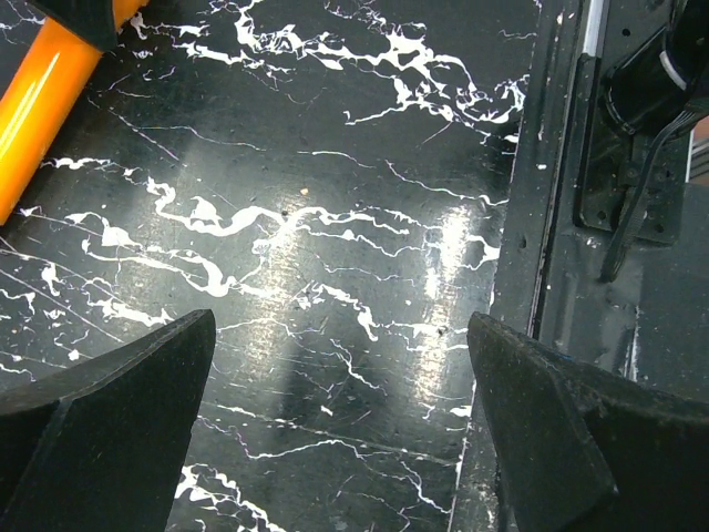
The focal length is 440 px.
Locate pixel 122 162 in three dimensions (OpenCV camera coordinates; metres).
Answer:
(-0.154, -0.074, 0.295)

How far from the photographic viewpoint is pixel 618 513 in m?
0.072

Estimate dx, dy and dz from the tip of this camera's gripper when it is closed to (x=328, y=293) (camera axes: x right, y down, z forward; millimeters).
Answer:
(-10, -3, 136)

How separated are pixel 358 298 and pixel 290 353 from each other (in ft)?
0.183

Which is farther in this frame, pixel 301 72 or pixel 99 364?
pixel 301 72

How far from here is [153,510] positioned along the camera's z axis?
104 millimetres

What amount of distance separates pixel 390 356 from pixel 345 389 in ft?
0.118

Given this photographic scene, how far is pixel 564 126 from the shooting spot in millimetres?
313

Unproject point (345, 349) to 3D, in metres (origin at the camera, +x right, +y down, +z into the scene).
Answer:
(-0.001, 0.052, 0.281)

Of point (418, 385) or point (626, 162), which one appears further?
point (626, 162)

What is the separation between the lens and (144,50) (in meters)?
0.308

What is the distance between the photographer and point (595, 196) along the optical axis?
0.296 metres

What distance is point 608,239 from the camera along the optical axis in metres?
0.297

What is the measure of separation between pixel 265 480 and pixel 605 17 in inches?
15.96

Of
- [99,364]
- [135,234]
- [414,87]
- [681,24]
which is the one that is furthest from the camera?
[414,87]

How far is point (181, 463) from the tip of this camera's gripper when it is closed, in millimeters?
64

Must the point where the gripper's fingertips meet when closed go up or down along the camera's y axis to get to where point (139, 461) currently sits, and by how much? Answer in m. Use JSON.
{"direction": "down", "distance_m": 0.025}

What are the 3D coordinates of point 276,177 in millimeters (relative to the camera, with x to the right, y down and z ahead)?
(-48, -63, 296)

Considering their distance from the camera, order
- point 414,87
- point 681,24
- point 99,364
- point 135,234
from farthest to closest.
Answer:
point 414,87, point 135,234, point 681,24, point 99,364

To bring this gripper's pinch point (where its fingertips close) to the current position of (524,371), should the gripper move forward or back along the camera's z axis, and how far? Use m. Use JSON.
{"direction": "back", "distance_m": 0.045}

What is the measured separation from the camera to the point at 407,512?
0.876 ft

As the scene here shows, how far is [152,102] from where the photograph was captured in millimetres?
302

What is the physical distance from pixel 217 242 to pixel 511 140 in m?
0.215

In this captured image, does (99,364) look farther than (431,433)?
No

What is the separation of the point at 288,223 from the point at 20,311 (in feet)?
0.602

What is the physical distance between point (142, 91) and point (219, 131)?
6.4 centimetres

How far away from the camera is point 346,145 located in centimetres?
30.1
